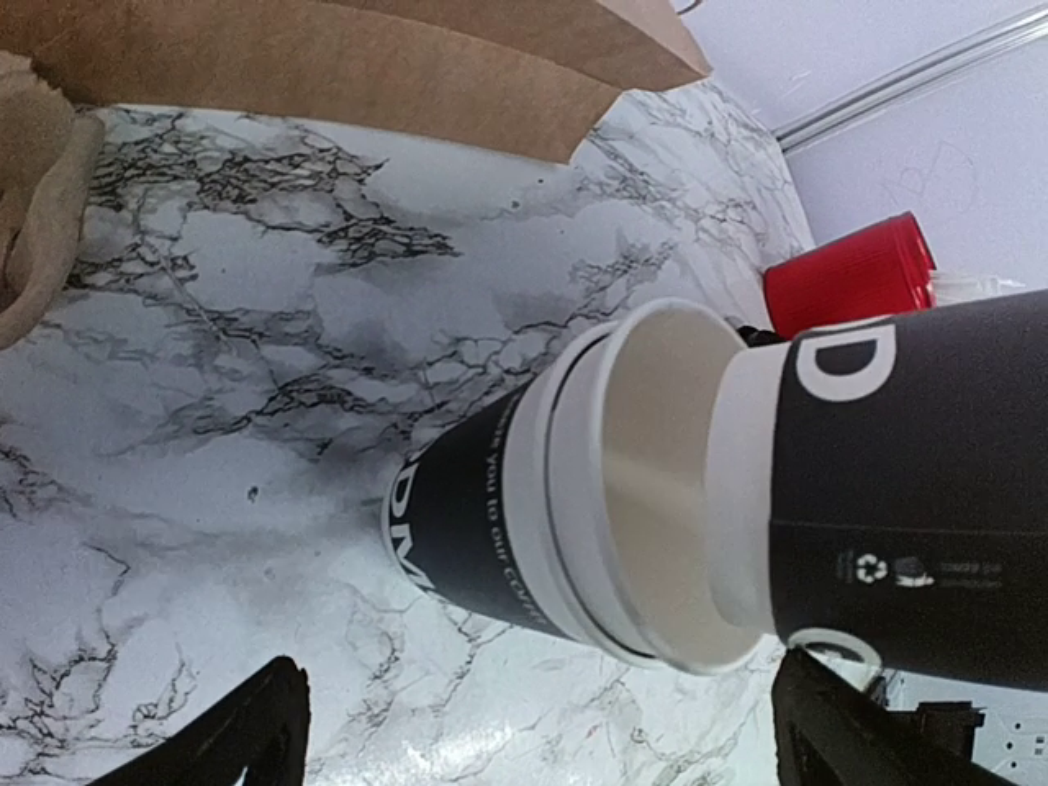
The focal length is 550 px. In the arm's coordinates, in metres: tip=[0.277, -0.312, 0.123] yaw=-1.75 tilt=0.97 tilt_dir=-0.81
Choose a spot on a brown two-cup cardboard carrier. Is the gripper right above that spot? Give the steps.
Brown two-cup cardboard carrier: pixel (518, 77)
Going straight down, the gripper lands at: (332, 629)
Error right in the image ≈ 0.045 m
Error up in the image ≈ 0.247 m
Image right, in the arm's axes = (cos(yaw), sin(yaw)) = (cos(-1.75), sin(-1.75)) = (-0.178, -0.984)
Image up, in the arm's axes = (-sin(yaw), cos(yaw)) = (0.984, -0.178)
Move = error right × image right + error up × image up = 0.045 × (-0.178, -0.984) + 0.247 × (0.984, -0.178) = (0.235, -0.088) m
Goal = tip + move = (0.277, -0.312) + (0.235, -0.088) = (0.512, -0.400) m
Distance to move = √(0.235² + (-0.088)²) = 0.251 m
Lined up (within 0.02 m)? 0.251 ≥ 0.02, so no
